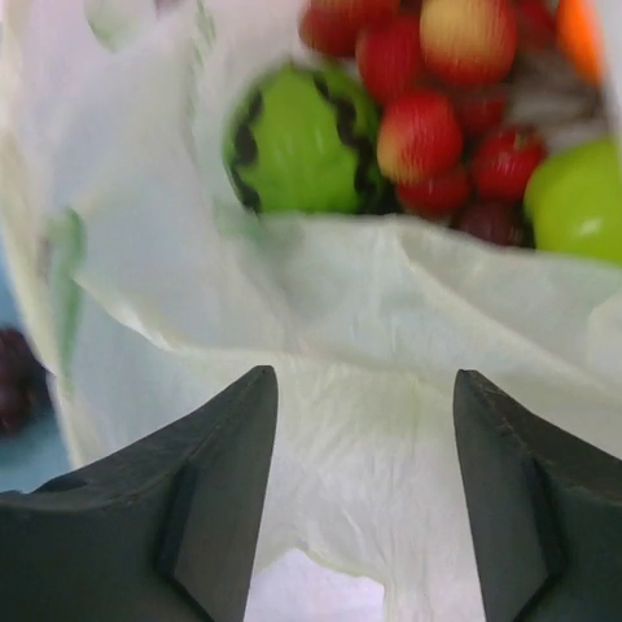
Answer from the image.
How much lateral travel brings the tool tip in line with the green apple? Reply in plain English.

To line the gripper up with the green apple, it needs to move 8.2 centimeters right.

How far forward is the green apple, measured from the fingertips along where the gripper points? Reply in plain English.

Only counting the approach direction, the green apple is forward of the fingertip plane by 8.3 centimeters.

